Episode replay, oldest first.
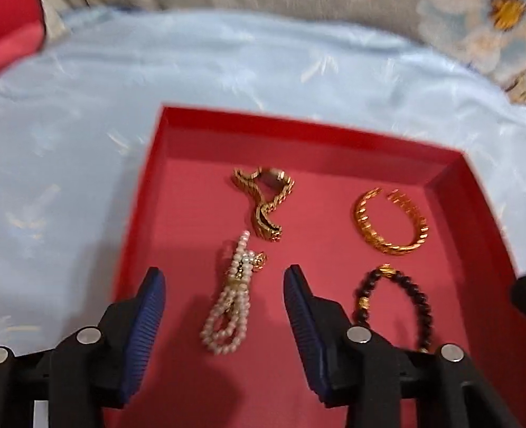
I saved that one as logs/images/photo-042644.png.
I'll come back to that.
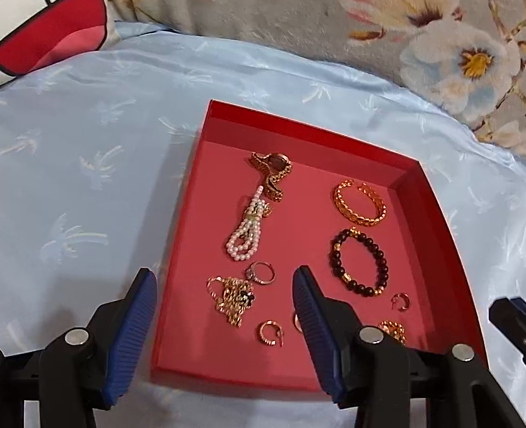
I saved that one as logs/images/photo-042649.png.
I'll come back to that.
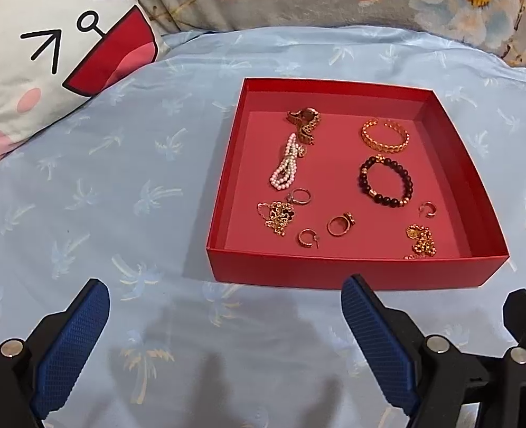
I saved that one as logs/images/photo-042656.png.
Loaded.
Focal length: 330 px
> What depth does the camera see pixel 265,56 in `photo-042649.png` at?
17.1 inches
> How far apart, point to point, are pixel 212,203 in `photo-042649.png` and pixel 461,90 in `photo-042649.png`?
19.3 inches
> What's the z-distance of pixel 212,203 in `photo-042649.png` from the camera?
10.8 inches
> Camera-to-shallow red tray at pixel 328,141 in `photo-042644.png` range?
8.8 inches
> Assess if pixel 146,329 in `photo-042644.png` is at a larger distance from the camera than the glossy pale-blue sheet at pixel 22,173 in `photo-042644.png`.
Nope
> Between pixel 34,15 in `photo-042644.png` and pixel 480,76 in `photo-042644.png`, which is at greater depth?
Pixel 480,76 in `photo-042644.png`
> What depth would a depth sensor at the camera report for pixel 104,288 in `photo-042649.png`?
7.7 inches
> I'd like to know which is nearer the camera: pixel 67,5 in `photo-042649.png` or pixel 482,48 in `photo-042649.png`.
Pixel 67,5 in `photo-042649.png`
